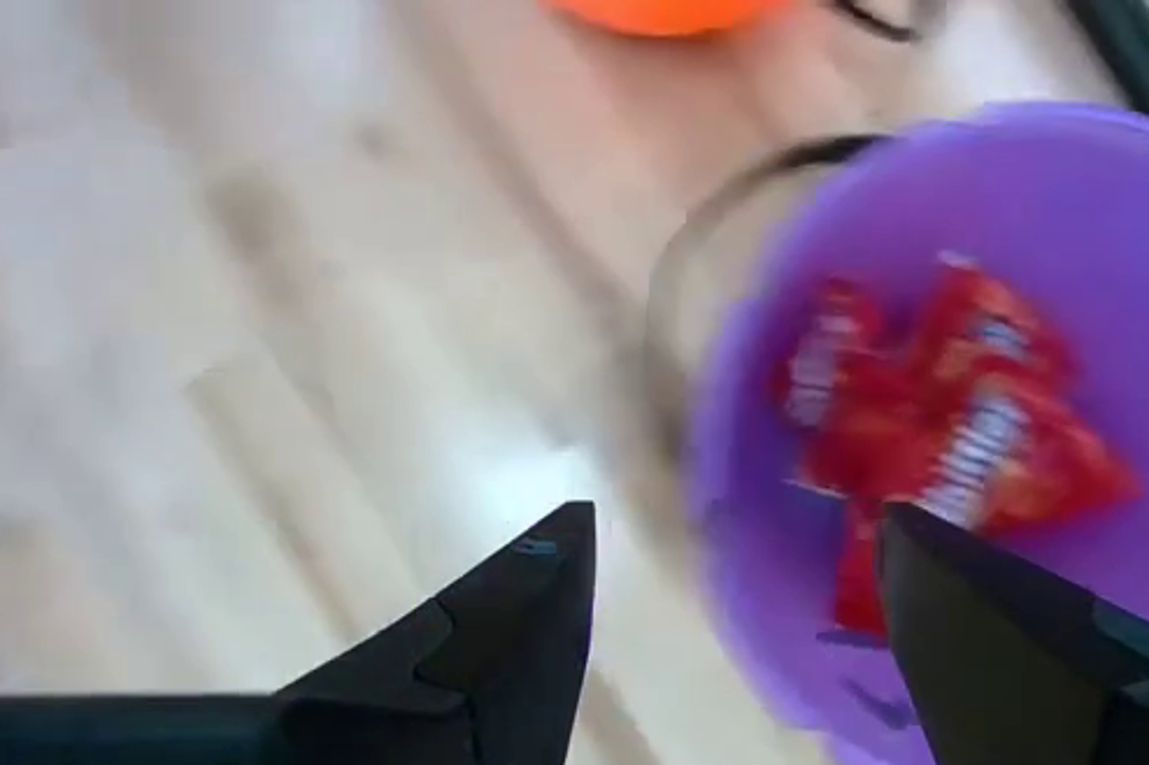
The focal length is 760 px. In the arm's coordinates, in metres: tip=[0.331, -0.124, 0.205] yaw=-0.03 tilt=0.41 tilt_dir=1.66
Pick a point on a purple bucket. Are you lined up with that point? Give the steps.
Purple bucket: at (1129, 229)
Spot straight below the gripper: (741, 504)
Offset right in the image ≈ 0.112 m
Offset up in the image ≈ 0.077 m
Image right, in the arm's axes = (cos(yaw), sin(yaw)) = (cos(-0.03), sin(-0.03)) = (1.000, -0.030)
Image up, in the arm's axes = (-sin(yaw), cos(yaw)) = (0.030, 1.000)
Move = offset right × image right + offset up × image up = 0.112 × (1.000, -0.030) + 0.077 × (0.030, 1.000) = (0.114, 0.074) m
Goal = tip + move = (0.331, -0.124) + (0.114, 0.074) = (0.445, -0.050) m
Length of the move = √(0.114² + 0.074²) = 0.136 m
Lined up (within 0.02 m)? 0.136 ≥ 0.02, so no
